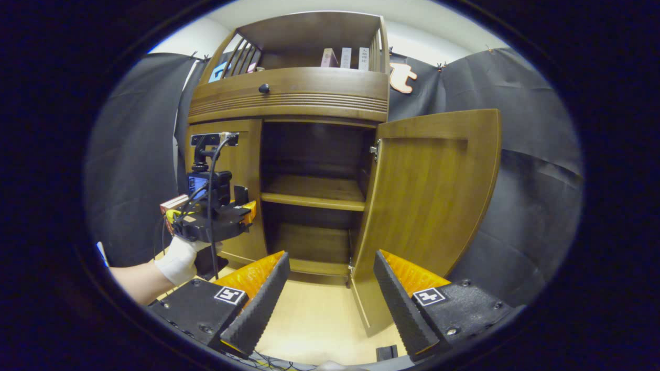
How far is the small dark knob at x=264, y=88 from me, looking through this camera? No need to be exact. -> It's roughly 31 centimeters from the lens.
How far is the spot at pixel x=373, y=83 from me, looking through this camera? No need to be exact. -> It's roughly 32 centimeters from the lens.
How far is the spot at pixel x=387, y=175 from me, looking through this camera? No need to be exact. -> It's roughly 32 centimeters from the lens.
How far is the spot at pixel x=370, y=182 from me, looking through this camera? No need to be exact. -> It's roughly 41 centimeters from the lens.
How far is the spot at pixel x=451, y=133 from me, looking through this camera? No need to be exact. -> It's roughly 14 centimeters from the lens.
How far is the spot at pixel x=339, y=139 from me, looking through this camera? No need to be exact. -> It's roughly 74 centimeters from the lens.
